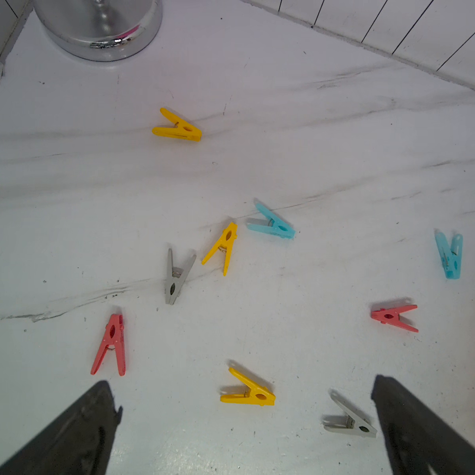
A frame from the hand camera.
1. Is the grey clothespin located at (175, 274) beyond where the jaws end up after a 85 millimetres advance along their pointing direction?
Yes.
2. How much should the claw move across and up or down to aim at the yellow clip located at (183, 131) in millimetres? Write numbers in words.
Left sixty-one millimetres / up fifty-one millimetres.
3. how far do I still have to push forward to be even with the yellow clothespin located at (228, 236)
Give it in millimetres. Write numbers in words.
Two hundred twelve millimetres.
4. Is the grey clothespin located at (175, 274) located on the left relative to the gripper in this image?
Yes.
